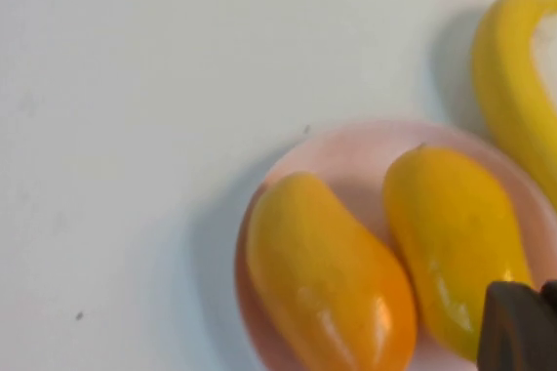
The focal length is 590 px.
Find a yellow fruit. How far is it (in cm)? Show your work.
Pixel: (454, 235)
Edge pixels: (407, 269), (519, 229)
Span in pixels = sqrt((519 - 407)**2 + (269 - 229)**2) = 119 px
Actual span ~ 5.8 cm
Distance = focal length * actual span / span in pixels = 590 * 5.8 / 119 = 28.8 cm
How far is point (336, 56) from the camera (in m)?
0.401
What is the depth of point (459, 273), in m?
0.271
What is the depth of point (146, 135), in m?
0.366
